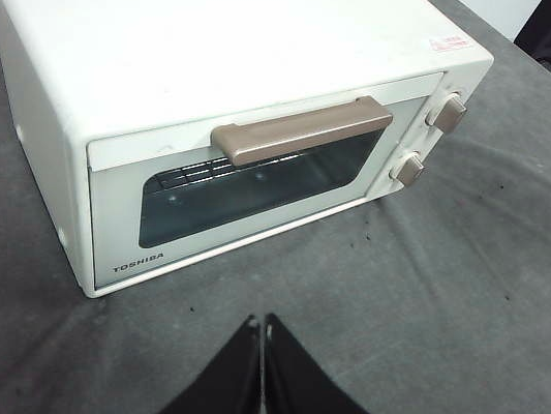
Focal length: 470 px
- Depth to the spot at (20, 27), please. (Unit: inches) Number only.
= 11.2
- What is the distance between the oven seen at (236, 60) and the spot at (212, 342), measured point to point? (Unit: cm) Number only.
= 23.1
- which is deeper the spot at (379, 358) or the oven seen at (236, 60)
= spot at (379, 358)
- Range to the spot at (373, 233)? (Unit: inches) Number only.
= 20.9
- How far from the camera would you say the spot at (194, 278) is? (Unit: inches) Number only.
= 17.1
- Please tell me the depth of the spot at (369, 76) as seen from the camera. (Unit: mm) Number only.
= 343
